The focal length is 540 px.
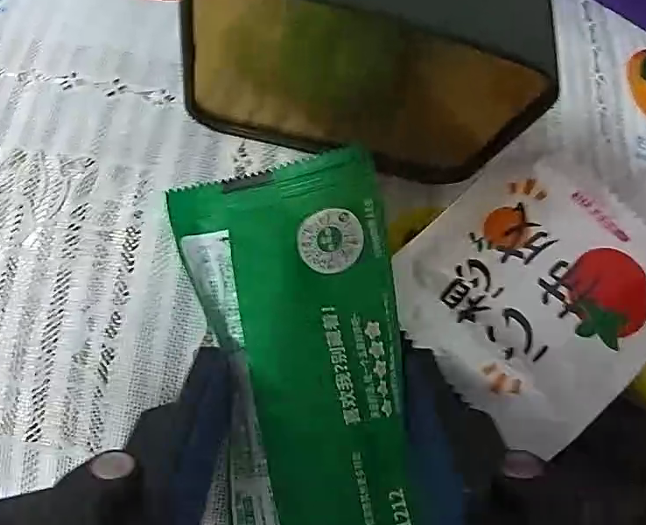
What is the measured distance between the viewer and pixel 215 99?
12.9 cm

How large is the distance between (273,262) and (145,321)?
3.7cm

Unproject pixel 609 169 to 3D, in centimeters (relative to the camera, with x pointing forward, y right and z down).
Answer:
(17.1, 10.3, -3.2)

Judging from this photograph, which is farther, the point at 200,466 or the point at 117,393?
the point at 117,393

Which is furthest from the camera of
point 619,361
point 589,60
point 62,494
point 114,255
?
point 589,60

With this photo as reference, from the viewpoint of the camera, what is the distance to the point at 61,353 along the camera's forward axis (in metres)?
0.121

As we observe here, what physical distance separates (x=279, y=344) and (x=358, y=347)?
0.69 inches

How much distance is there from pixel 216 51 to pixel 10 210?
2.80 inches

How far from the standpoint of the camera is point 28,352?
0.119 metres

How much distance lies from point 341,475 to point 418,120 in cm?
8.3

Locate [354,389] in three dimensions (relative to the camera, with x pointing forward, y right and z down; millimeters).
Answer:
(114, 7, 28)

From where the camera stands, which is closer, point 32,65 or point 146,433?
point 146,433

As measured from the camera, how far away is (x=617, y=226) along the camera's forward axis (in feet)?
0.378

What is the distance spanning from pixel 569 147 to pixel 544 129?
0.011 metres

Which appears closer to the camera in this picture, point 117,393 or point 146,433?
point 146,433

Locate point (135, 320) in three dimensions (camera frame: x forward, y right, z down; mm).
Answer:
(127, -46, 15)

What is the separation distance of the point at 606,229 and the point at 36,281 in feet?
0.465

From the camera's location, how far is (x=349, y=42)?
0.099 meters

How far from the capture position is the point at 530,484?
0.244ft

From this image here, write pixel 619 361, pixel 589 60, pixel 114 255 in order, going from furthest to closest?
pixel 589 60
pixel 114 255
pixel 619 361

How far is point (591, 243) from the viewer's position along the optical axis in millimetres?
116

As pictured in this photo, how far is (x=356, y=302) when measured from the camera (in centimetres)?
11.6

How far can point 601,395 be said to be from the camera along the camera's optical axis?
10.8cm
